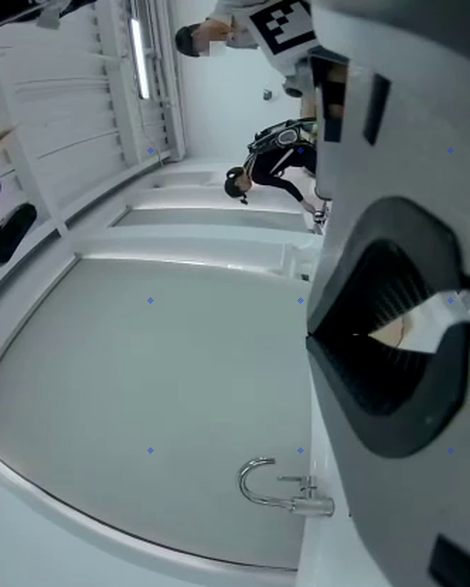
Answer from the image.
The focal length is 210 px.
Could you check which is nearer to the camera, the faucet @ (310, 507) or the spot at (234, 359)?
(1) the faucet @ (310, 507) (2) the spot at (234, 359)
1
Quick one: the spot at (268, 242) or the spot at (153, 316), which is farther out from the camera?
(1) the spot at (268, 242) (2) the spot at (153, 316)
1
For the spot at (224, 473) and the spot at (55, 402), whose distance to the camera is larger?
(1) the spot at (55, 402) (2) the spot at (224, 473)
1
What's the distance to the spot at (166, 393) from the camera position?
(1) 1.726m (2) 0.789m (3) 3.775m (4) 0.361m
2
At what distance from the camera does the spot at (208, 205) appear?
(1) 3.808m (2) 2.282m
2
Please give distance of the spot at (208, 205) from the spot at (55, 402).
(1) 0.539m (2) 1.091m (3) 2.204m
3
